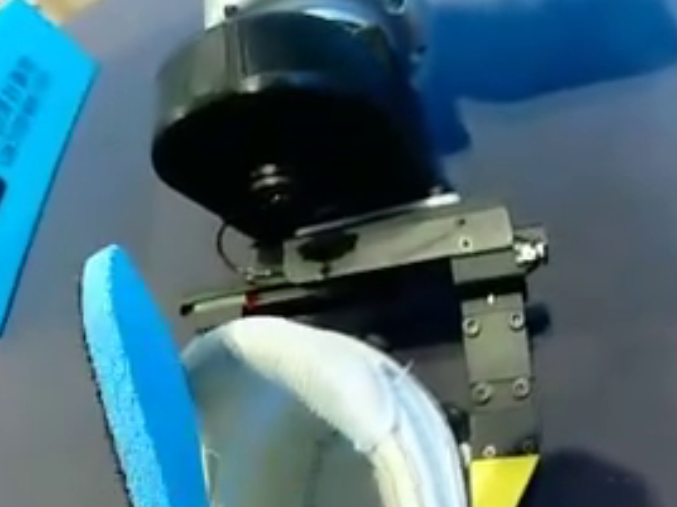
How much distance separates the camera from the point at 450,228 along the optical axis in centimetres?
16.3

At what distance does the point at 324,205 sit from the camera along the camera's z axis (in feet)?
0.552

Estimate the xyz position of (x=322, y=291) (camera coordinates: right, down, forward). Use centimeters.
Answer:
(-0.6, 1.3, 18.1)

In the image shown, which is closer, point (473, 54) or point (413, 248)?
point (413, 248)

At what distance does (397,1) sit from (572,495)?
0.645 feet

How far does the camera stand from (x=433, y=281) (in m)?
0.172

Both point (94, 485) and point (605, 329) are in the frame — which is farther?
point (94, 485)

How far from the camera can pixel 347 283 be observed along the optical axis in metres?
0.177

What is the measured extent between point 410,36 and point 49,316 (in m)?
0.300

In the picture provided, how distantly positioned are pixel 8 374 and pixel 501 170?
13.72 inches

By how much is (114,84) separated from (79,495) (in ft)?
1.401

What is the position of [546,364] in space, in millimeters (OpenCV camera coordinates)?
(86, 40, 203)

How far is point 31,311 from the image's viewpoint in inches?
13.88

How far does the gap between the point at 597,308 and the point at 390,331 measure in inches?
3.69

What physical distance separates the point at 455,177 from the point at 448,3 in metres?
0.176

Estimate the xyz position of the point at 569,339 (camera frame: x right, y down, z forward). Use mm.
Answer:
(97, 30, 206)

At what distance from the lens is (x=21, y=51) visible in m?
0.448

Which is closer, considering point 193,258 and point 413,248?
point 413,248

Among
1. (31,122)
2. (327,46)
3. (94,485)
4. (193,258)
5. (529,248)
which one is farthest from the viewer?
(31,122)

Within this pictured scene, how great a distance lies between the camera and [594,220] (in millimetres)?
231

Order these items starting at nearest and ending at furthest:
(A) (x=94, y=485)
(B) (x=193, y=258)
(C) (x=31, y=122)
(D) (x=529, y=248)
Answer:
(D) (x=529, y=248) → (A) (x=94, y=485) → (B) (x=193, y=258) → (C) (x=31, y=122)

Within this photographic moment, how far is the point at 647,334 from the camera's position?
19.4 centimetres

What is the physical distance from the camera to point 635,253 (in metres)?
0.216
